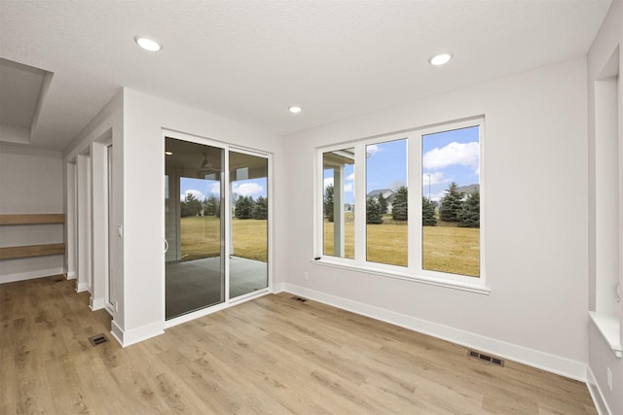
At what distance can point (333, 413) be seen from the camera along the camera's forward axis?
5.90 ft

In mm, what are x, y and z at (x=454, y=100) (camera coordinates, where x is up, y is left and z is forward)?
(1132, -1508, 2756)

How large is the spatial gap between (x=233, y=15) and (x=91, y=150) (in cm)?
321

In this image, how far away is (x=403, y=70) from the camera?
2.38 metres

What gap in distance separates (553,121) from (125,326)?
447 centimetres

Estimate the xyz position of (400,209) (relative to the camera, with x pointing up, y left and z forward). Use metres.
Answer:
(-0.02, -1.12, 3.29)

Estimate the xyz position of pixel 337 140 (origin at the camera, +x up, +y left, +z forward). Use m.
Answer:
(0.97, -0.37, 3.75)

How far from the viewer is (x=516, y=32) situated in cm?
185

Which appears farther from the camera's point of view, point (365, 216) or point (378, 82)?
point (365, 216)

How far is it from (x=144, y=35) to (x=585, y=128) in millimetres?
3485

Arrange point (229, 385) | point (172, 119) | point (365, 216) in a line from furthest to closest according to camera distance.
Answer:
point (365, 216), point (172, 119), point (229, 385)

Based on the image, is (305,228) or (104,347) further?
(305,228)

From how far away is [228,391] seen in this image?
202 centimetres

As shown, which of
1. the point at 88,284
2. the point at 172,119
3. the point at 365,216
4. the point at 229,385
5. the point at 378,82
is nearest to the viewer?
the point at 229,385

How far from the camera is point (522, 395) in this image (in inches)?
77.7

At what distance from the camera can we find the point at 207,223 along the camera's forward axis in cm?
355

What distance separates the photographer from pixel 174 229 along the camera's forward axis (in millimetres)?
3197

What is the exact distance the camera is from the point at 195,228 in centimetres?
341

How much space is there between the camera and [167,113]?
3.02 meters

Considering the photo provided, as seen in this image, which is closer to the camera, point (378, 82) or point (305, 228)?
point (378, 82)

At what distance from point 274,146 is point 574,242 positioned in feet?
12.5

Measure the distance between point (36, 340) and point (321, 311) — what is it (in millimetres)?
3165

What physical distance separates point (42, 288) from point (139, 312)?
344cm
